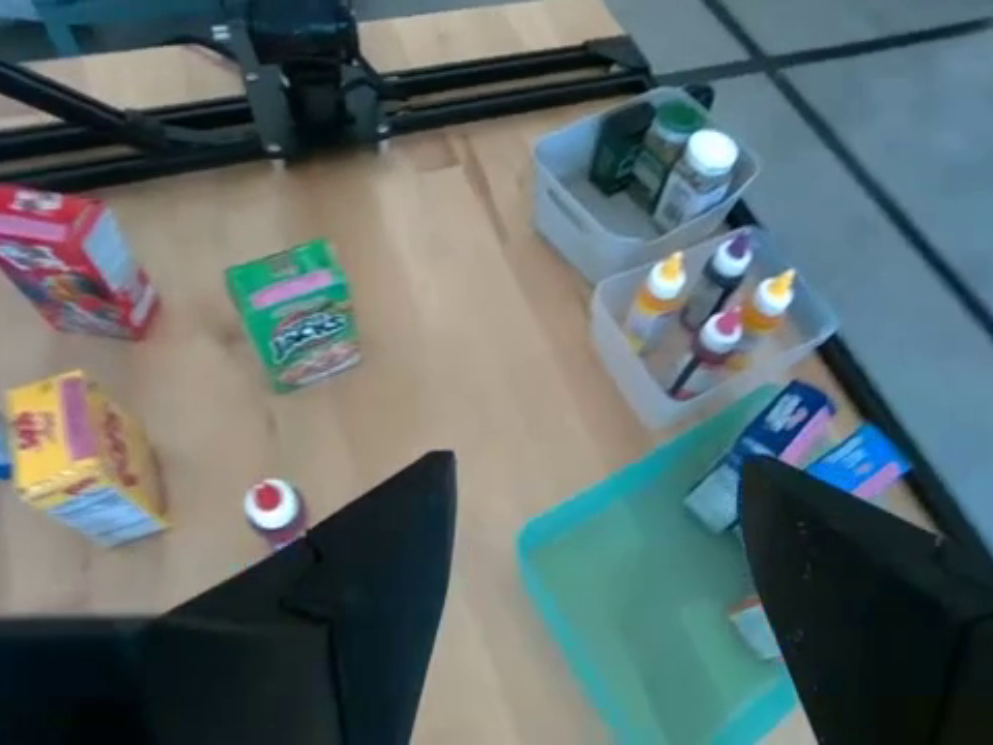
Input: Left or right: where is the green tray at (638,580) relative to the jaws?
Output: Right
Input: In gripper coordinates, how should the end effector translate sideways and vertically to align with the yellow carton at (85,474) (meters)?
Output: 0.266m left, then 0.132m down
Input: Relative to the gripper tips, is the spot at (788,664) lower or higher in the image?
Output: Lower
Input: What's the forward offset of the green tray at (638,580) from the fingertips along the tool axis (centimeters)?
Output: 32.1cm
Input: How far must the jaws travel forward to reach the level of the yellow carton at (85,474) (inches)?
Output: 9.2in
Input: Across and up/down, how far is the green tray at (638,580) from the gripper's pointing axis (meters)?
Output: 0.062m right, then 0.271m down
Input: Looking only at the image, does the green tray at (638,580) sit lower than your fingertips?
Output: Yes
